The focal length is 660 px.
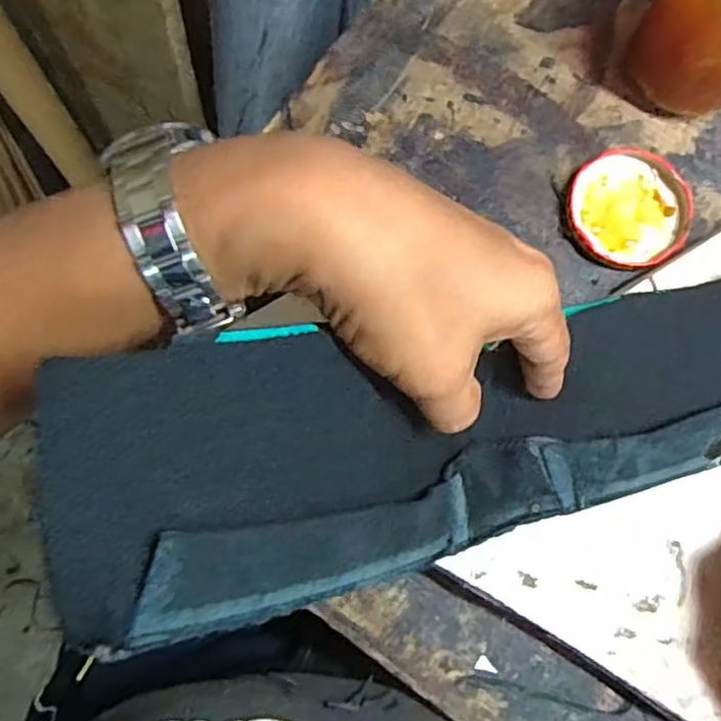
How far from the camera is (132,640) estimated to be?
6.10 inches

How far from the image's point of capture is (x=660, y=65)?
304 millimetres

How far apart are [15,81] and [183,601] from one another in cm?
63.1

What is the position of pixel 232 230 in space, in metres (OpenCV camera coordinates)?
(-0.031, -0.032, 0.162)

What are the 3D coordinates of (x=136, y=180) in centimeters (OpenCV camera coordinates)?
(-5.5, -4.5, 16.4)

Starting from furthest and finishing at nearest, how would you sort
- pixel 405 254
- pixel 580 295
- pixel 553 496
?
pixel 580 295, pixel 553 496, pixel 405 254

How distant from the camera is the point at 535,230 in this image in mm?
323

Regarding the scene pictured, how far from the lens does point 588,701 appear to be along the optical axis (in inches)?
11.47

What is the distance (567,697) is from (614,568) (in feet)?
0.205

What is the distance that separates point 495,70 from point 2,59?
489mm

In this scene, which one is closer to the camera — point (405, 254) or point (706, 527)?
point (405, 254)

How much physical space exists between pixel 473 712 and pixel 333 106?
29.2 centimetres

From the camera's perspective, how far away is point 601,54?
0.335 meters

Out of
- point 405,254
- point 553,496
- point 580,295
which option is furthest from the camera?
point 580,295

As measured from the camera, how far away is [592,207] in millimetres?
322

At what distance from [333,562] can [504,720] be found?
0.510 ft

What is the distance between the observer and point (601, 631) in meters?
0.275

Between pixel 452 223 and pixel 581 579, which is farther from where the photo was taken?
pixel 581 579

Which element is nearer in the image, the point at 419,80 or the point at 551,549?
the point at 551,549

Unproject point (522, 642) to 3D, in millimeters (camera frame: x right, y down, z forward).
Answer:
(72, 123, 296)

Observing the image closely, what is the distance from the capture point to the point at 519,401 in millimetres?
280

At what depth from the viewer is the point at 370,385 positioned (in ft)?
0.678

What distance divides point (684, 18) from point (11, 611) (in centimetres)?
114.3
